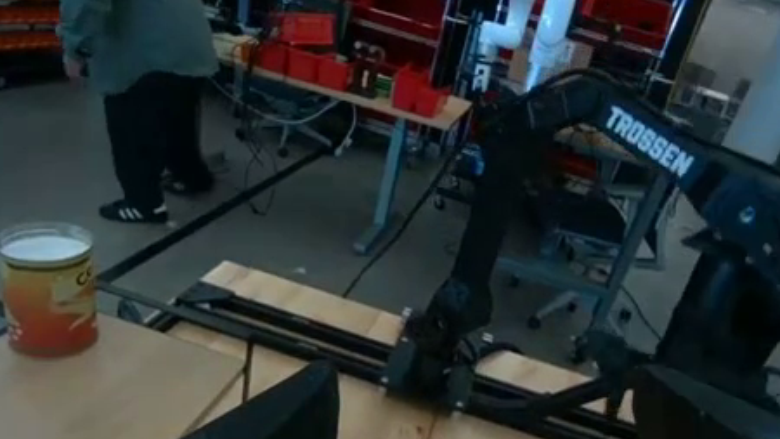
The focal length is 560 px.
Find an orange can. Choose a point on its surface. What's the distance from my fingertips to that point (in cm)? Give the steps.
Where the fingertips would meet: at (499, 394), depth: about 11.0 cm
Orange can: at (45, 290), depth: about 45.1 cm
Forward = object depth - fingertip depth = 45.1 - 11.0 = 34.1 cm
Right of the fingertips: about -33.6 cm
Down from the fingertips: about -2.4 cm
Distance = sqrt(forward^2 + right^2 + down^2) = sqrt(34.1^2 + (-33.6)^2 + (-2.4)^2) = 47.9 cm
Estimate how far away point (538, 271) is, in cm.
256.6
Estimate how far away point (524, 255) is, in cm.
266.7
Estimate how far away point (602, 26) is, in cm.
374.4
